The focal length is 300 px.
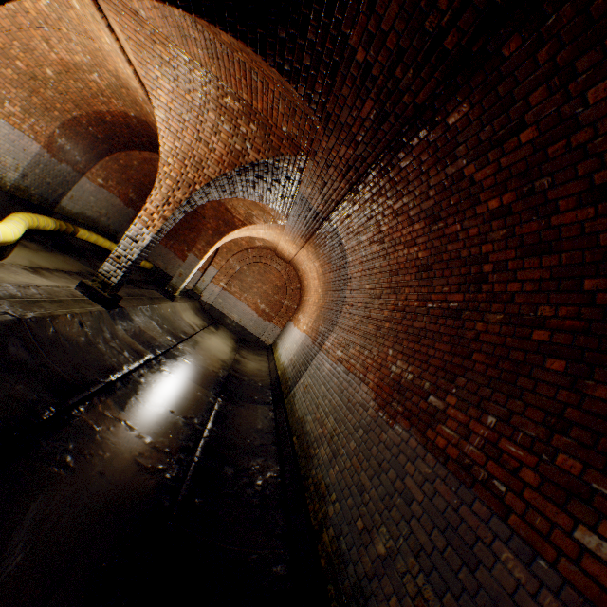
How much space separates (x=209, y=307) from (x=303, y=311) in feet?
18.4

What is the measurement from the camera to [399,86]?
8.75 ft

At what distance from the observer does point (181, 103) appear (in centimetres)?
540

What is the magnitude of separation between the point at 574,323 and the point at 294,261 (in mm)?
12947

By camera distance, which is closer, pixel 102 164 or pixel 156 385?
pixel 156 385

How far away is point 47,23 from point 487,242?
904cm

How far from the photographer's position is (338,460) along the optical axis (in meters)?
3.93

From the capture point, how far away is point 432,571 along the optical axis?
2.08 meters

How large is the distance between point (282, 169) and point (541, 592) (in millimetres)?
6073

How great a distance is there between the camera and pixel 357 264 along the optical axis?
657cm

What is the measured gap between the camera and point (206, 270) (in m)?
15.9

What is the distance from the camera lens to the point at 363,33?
8.04 ft

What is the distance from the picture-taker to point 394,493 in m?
2.79

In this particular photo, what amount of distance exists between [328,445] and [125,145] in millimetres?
12064

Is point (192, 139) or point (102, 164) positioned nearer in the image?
point (192, 139)

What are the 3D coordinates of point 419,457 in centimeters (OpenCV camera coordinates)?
(106, 141, 278)

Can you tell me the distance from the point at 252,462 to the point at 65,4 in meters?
8.79

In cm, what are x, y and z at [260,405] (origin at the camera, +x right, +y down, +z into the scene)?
(-107, 253, 752)

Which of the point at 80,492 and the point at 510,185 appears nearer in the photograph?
the point at 510,185

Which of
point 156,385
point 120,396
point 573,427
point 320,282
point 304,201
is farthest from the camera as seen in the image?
point 320,282

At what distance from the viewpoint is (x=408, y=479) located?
108 inches

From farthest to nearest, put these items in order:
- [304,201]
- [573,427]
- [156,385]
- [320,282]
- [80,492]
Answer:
[320,282] > [304,201] > [156,385] > [80,492] > [573,427]

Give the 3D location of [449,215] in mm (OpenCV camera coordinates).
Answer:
(1577, -950, 3287)
